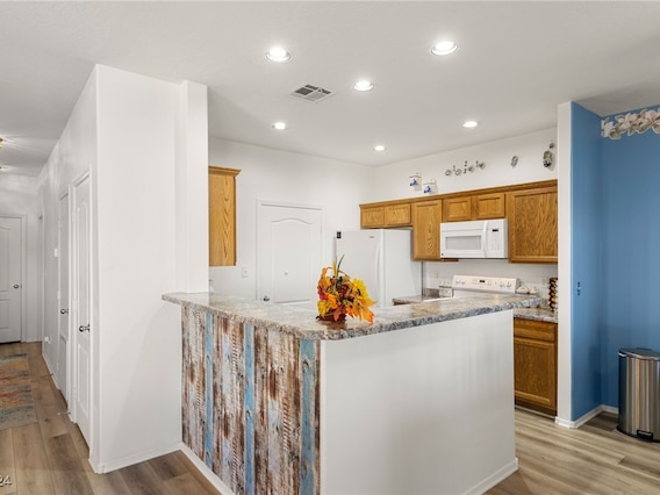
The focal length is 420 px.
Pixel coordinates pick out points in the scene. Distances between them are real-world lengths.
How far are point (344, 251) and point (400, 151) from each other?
4.77 ft

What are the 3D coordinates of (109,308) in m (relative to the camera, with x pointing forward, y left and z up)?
(2.76, 1.49, -0.41)

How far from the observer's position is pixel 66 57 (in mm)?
2582

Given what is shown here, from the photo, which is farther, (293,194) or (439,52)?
(293,194)

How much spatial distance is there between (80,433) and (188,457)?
3.57 feet

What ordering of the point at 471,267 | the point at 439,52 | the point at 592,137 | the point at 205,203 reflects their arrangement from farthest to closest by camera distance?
the point at 471,267
the point at 592,137
the point at 205,203
the point at 439,52

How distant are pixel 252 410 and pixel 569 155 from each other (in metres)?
3.21

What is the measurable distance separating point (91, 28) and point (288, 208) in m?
3.09

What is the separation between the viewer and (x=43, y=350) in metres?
5.69

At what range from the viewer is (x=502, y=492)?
2.55 m

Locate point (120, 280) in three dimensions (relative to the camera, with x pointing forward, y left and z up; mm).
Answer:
(2798, 1434, -226)

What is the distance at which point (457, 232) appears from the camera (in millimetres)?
4656

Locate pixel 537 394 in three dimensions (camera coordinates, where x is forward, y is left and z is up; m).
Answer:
(3.80, -1.86, -1.32)

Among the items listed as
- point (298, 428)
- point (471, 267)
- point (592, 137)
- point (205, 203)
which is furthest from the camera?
point (471, 267)

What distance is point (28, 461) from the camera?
285 cm

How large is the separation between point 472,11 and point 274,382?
6.95 feet

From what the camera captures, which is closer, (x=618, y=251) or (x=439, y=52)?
(x=439, y=52)

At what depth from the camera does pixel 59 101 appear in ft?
10.9

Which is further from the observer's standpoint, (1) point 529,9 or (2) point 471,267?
(2) point 471,267

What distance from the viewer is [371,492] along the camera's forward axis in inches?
77.5

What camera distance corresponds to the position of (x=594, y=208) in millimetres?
3792

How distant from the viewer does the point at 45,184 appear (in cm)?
534

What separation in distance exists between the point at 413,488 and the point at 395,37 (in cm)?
246
